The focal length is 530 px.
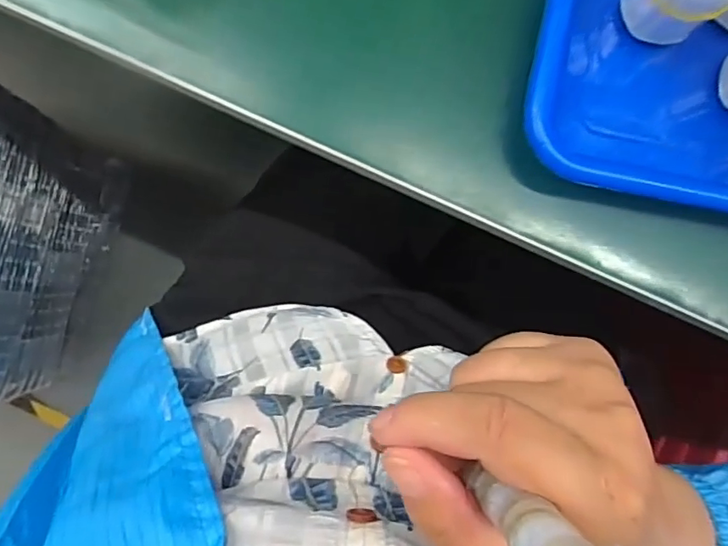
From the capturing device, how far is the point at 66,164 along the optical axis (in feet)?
2.666

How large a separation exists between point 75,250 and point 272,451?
785 mm

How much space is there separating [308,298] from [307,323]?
0.087 ft

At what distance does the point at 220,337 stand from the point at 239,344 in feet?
0.064

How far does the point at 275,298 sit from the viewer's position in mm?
393

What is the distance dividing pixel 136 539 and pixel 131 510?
1.6 cm

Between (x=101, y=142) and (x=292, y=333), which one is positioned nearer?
(x=292, y=333)

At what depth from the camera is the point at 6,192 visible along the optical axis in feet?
2.183

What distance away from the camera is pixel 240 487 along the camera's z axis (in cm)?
25.7

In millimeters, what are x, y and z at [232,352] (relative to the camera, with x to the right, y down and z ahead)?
(-87, 51, 353)

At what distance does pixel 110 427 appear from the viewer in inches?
11.95

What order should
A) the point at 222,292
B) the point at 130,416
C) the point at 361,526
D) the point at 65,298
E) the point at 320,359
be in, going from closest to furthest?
the point at 361,526 → the point at 130,416 → the point at 320,359 → the point at 222,292 → the point at 65,298

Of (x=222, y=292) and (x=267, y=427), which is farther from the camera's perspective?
(x=222, y=292)

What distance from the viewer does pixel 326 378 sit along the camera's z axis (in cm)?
32.5

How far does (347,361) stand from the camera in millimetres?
336

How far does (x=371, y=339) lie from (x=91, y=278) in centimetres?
78.4

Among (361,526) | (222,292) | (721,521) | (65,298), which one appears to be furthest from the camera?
(65,298)

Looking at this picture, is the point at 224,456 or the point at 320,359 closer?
the point at 224,456

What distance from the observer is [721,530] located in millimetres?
238

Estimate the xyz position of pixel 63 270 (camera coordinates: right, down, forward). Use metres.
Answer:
(-0.494, -0.005, 0.871)

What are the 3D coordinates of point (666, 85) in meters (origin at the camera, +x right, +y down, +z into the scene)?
(0.175, -0.109, 0.302)

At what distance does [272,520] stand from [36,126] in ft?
2.257

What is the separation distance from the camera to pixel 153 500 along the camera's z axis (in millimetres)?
218
